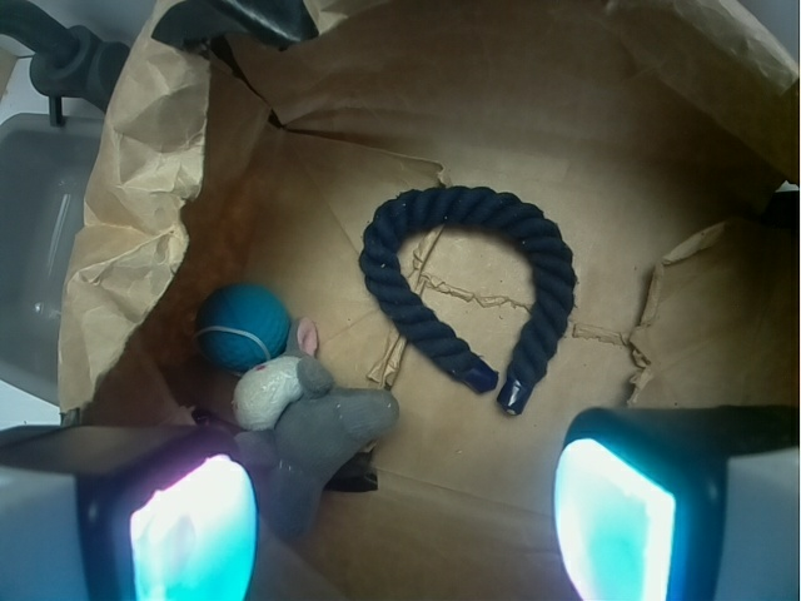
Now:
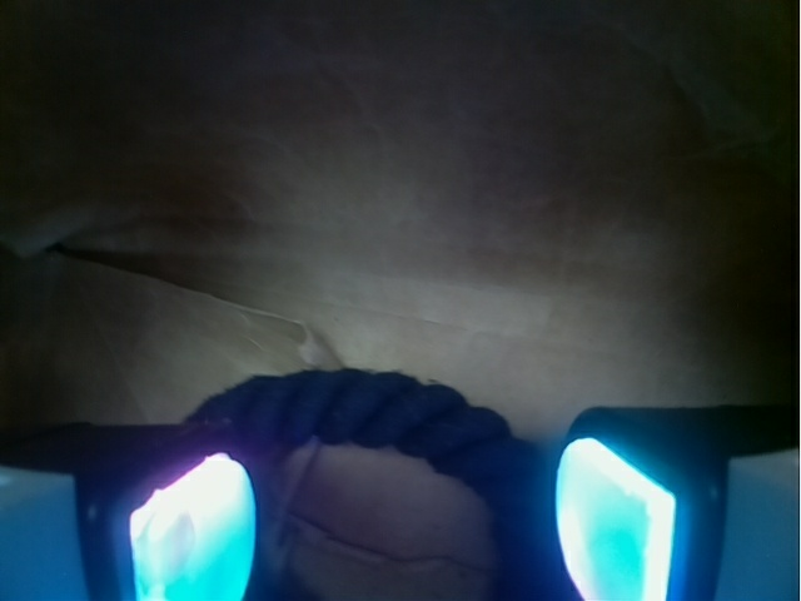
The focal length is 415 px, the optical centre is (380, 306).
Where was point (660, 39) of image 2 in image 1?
[613, 27]
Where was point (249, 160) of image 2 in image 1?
[421, 75]
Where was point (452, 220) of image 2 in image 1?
[518, 113]
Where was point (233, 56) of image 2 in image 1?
[438, 25]
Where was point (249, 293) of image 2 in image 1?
[401, 154]
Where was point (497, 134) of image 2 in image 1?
[545, 66]
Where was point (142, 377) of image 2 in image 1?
[336, 201]
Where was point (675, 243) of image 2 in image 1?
[633, 127]
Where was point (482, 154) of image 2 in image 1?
[538, 76]
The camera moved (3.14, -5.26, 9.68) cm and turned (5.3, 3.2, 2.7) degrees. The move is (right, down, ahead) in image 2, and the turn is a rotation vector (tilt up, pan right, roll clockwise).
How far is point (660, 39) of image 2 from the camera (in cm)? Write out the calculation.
In image 1: (613, 27)
Lens distortion: too large to triangulate
Estimated depth: about 5.2 cm
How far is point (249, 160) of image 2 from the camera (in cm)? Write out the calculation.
In image 1: (421, 75)
Lens distortion: small
Corrected for the turn = (421, 75) rotated by (-5.3, -3.2, -2.7) degrees = (387, 123)
Parallax in x = 387 - 249 = 138 px
Pixels from centre = 387 - 380 = 7 px
Depth = (focal length * move right - pixels from centre * move ahead) / parallax = (415 * 3.14 - 7 * 9.68) / 138 = (1303.1 - 67.76) / 138 = 1235.34 / 138 = 9.0 cm
